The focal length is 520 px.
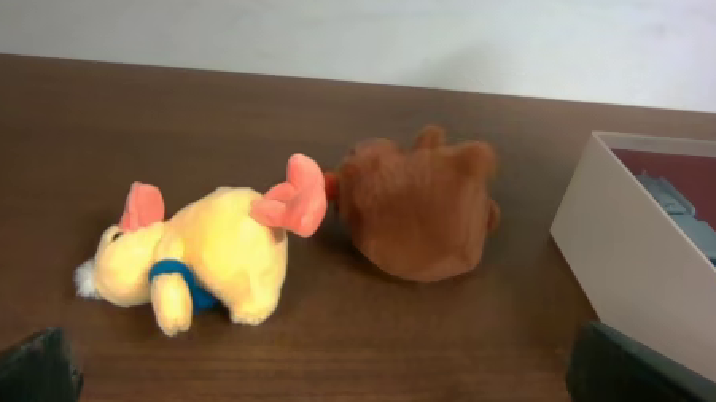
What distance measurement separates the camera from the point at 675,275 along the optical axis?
28.6 cm

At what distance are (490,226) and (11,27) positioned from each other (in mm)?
576

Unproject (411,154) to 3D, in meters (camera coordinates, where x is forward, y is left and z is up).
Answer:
(0.348, -0.035, 0.031)

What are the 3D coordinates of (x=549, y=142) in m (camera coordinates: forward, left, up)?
(0.562, -0.205, 0.064)

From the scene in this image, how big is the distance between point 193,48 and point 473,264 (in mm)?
430

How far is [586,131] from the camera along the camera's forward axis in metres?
0.597

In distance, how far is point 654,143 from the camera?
1.230ft

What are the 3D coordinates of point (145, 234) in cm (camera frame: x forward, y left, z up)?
(29.2, 12.2, -1.9)

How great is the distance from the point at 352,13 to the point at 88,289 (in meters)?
0.420

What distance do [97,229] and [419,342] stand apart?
0.768 ft

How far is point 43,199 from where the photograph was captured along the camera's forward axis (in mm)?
378

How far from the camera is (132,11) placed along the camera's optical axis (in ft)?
1.856

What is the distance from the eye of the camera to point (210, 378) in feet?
0.915

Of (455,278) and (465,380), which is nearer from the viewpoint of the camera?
(465,380)

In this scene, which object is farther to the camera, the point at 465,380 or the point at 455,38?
the point at 455,38

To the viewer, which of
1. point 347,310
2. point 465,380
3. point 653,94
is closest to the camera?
point 465,380

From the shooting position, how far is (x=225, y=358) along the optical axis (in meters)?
0.290

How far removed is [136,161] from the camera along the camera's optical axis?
1.419 feet

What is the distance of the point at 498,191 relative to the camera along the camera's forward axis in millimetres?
469

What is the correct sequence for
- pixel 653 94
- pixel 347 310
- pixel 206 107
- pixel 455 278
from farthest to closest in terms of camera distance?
pixel 653 94
pixel 206 107
pixel 455 278
pixel 347 310

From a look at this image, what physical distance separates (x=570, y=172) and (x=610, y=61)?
219mm

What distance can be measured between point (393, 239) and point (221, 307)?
116 mm
